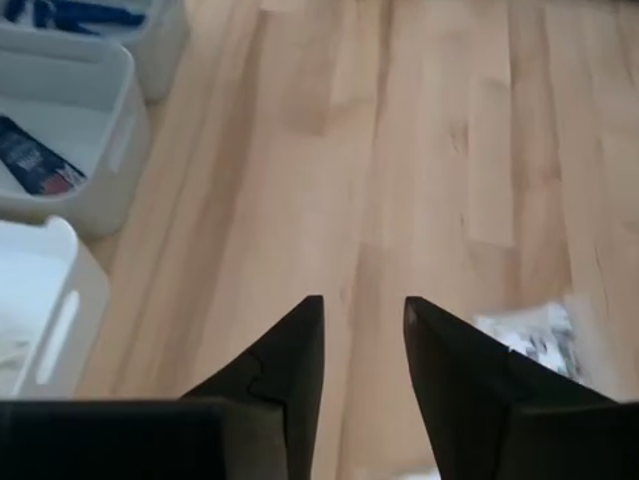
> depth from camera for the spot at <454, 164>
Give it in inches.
15.9 inches
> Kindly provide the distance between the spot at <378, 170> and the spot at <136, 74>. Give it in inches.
8.4 inches
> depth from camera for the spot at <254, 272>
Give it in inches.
13.8 inches
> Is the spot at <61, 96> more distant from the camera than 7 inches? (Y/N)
Y
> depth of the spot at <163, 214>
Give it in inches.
14.4 inches
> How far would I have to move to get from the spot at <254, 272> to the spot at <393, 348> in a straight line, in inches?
4.9 inches
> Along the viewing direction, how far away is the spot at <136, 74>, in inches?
13.0 inches
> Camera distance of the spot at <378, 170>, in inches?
15.6 inches
